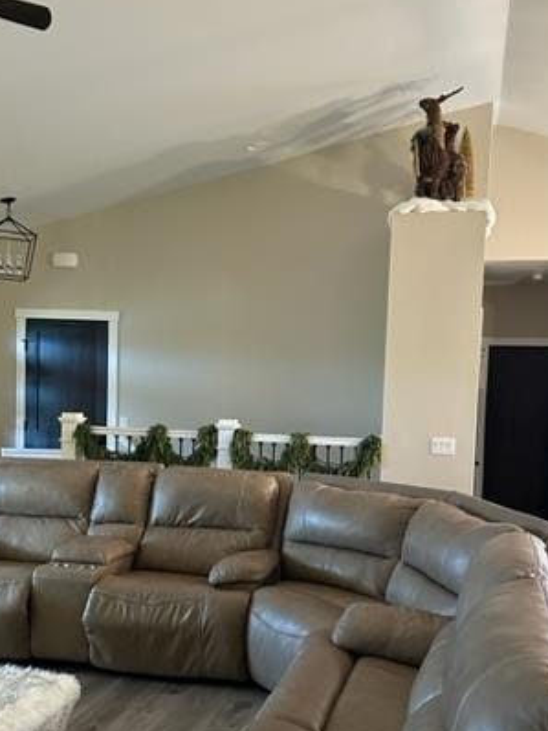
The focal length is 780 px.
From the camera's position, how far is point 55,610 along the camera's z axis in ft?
12.6

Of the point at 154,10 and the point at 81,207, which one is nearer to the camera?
the point at 154,10

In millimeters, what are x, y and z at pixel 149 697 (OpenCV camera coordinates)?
(-588, 1560, 3548)

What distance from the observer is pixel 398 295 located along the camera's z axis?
18.4ft

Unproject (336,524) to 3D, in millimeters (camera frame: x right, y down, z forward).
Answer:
(320, 819, 3917)

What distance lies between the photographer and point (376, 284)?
700cm

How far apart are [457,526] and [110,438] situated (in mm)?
4202

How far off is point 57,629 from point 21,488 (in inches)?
39.8

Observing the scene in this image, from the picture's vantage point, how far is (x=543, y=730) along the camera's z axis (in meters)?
1.21

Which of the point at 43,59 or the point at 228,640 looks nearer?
the point at 228,640

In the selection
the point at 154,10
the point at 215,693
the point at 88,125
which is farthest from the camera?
the point at 88,125

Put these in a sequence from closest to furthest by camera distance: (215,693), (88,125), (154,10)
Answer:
(215,693), (154,10), (88,125)

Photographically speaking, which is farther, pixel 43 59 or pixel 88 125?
pixel 88 125

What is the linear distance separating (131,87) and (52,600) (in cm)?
326

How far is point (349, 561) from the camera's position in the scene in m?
3.84

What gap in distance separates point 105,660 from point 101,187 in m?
4.38

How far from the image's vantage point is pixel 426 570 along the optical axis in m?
3.29

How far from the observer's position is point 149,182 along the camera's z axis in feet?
23.2

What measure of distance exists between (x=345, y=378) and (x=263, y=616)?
145 inches

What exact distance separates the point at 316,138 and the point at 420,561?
4.46 m

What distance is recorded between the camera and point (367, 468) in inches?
230

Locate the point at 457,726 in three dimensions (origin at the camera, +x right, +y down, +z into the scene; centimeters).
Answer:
(37, 73, 150)

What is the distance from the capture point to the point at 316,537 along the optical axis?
13.1 feet
